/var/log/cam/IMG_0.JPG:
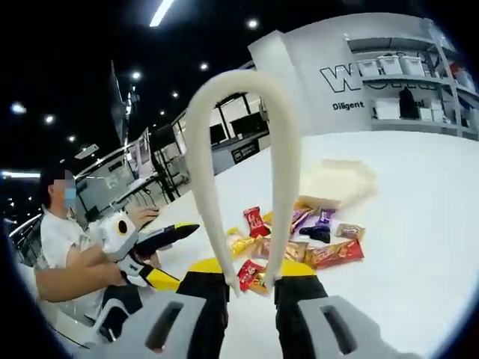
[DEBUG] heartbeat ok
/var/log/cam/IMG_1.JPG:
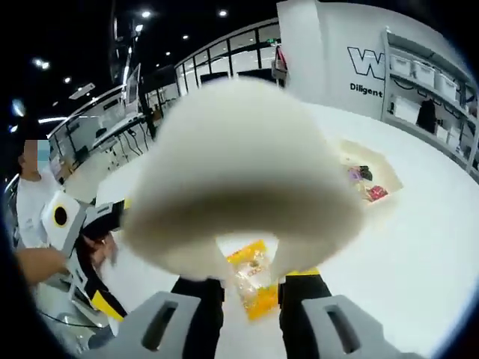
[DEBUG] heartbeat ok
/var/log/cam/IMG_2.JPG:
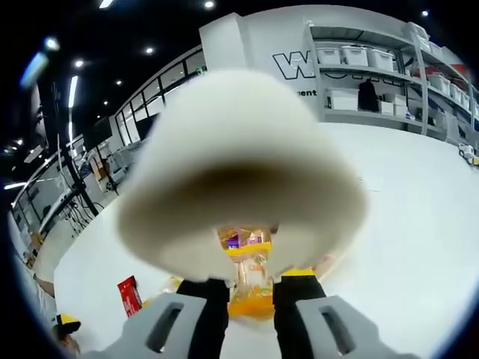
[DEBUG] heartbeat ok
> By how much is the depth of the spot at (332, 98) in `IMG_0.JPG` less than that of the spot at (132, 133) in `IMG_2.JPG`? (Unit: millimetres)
2185
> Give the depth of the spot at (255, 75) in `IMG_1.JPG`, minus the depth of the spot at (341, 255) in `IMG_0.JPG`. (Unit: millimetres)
2212
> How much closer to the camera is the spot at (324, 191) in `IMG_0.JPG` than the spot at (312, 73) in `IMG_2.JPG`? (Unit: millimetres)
1365
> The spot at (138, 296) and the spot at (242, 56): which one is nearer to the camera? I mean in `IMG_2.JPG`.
spot at (138, 296)
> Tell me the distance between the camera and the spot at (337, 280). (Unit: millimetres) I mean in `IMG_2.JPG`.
130
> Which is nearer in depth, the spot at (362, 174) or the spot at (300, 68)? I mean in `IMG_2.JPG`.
spot at (362, 174)
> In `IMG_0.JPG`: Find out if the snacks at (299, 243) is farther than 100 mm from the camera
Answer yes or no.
yes
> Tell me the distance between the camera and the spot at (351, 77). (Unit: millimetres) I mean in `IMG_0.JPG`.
1577
